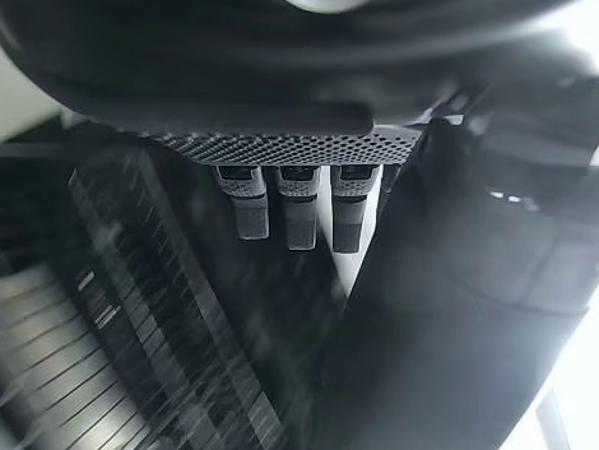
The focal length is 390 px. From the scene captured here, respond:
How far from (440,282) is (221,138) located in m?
0.056

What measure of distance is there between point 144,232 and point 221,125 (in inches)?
15.77

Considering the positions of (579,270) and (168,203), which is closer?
(579,270)

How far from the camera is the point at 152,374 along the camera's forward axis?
458mm

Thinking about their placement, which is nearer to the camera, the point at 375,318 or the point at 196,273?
the point at 375,318

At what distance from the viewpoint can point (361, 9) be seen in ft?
0.154

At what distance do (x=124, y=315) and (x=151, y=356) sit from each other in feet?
0.184

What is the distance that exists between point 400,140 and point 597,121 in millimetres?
42

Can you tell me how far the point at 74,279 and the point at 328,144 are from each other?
1.515 ft

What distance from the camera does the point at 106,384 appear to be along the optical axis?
47.2cm

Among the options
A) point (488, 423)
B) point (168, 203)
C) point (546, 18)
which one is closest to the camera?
point (546, 18)

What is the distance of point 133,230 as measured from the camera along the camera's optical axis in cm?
43.5

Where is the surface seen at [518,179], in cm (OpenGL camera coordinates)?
(3.1, 0.6, -5.2)

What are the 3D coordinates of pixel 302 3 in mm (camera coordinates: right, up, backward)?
(0, 27, -47)

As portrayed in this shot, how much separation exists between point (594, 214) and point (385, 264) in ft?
0.103

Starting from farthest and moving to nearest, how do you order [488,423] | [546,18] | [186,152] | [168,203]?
[168,203], [186,152], [488,423], [546,18]

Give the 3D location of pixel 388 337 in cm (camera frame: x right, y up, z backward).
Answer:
(1.6, -2.0, -6.7)

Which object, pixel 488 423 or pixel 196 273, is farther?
pixel 196 273

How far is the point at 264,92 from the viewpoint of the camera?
5.7cm

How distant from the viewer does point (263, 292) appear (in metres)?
0.404

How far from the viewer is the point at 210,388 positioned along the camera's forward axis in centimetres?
44.2

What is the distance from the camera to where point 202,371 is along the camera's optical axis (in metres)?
0.442

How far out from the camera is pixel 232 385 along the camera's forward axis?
1.427 feet
